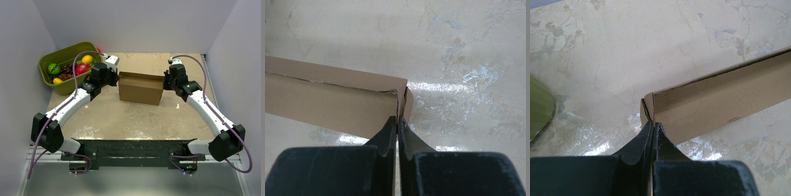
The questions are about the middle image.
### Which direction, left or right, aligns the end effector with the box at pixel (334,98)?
left

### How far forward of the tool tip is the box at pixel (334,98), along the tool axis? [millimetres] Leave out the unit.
22

